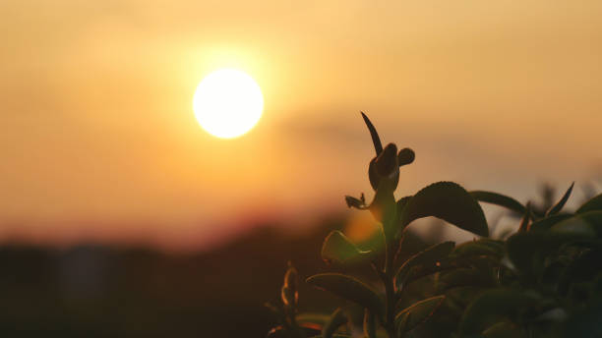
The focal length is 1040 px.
Camera-to-green leaf at 446,207 range (millimetres)? Number only.
=> 546
Not the length, the width: how wide is the green leaf at 446,207 (millimetres)? Number only.
=> 20
